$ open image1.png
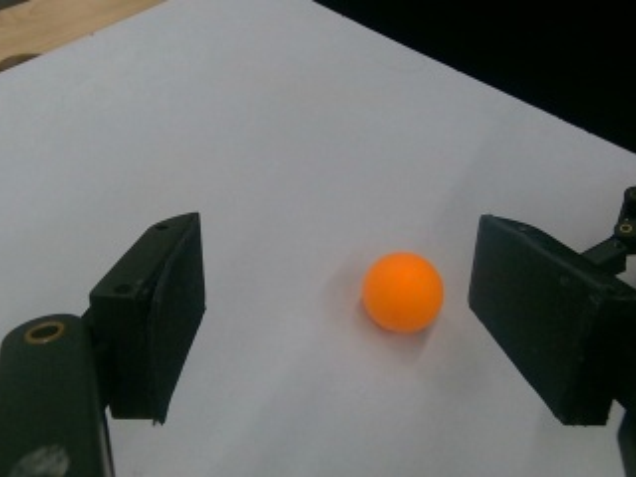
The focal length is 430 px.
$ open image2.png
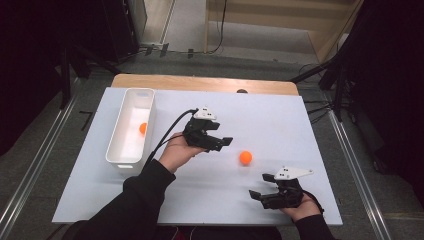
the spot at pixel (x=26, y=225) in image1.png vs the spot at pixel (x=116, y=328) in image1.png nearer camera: The spot at pixel (x=116, y=328) in image1.png.
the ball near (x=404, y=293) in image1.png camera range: 205 mm.
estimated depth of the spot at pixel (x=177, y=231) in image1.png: 90 mm.
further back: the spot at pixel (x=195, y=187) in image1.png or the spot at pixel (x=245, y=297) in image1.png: The spot at pixel (x=195, y=187) in image1.png.
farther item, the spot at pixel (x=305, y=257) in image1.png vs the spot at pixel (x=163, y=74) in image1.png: The spot at pixel (x=163, y=74) in image1.png.
